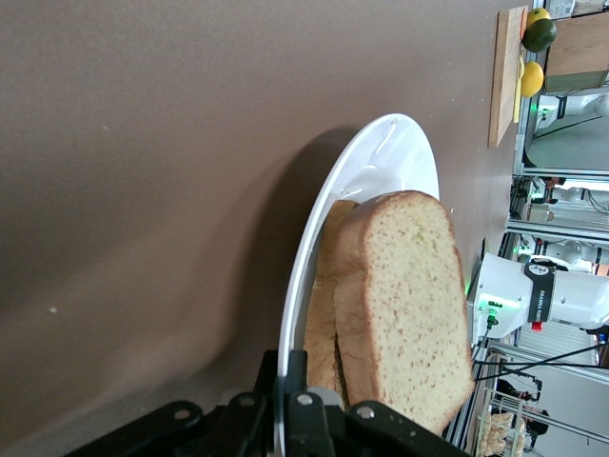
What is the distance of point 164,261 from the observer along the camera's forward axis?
12.3 cm

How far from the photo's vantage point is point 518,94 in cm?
90.1

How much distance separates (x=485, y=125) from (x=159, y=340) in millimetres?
699

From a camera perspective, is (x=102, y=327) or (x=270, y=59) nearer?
(x=102, y=327)

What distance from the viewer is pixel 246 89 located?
0.476ft

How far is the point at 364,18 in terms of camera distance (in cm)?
22.1

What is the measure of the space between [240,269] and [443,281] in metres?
0.125

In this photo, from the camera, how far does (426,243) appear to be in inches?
8.04

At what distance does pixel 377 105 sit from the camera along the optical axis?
0.827 ft

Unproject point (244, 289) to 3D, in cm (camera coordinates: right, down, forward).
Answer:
(-2.7, 2.4, 15.8)

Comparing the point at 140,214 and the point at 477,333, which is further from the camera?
the point at 477,333

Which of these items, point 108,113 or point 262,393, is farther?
point 262,393

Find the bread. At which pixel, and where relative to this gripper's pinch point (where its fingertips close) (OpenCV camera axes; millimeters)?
[404, 296], offset (59, -30, 22)

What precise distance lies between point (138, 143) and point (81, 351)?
62 millimetres

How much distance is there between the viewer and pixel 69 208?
9.6 centimetres

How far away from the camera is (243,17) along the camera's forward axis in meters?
0.139

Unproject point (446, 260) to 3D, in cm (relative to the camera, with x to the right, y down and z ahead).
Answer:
(8.3, 1.6, 22.1)

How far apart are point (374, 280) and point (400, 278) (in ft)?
0.071
